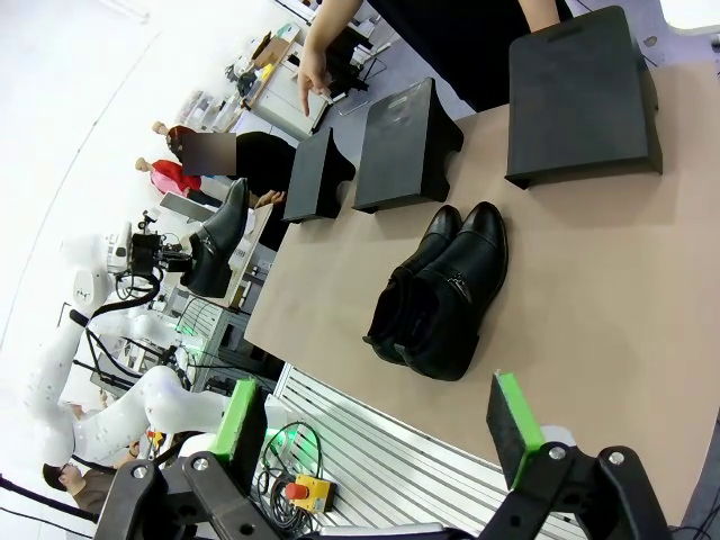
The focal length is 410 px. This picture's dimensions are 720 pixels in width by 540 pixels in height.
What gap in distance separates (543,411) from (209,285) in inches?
27.20

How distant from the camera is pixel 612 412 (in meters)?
0.350

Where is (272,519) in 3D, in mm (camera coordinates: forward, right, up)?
(897, -225, -613)

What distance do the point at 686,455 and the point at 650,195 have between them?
0.985ft

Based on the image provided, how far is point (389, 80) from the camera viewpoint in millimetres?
3574

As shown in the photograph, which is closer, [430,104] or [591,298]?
[591,298]

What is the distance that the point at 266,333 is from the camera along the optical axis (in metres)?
1.101

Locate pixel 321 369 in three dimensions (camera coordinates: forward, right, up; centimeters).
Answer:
(81.0, -8.1, -18.5)

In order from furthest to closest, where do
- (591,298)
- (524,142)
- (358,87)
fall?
(358,87) > (524,142) > (591,298)

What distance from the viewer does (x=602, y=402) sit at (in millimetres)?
364

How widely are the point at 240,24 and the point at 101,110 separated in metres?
2.242

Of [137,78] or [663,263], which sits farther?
[137,78]

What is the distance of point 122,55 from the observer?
4053mm

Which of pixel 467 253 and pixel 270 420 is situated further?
pixel 270 420

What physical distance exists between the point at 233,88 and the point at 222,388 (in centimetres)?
433.4

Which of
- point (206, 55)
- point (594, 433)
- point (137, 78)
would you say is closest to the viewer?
point (594, 433)

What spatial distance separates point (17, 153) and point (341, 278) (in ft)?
16.852

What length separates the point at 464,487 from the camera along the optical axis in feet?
1.951

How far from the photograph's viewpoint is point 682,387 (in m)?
0.298

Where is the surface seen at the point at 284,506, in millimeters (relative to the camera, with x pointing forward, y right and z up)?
(903, -194, -575)

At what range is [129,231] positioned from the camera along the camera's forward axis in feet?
2.482

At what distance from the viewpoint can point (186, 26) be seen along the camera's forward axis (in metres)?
4.411

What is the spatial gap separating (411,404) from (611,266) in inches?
13.44
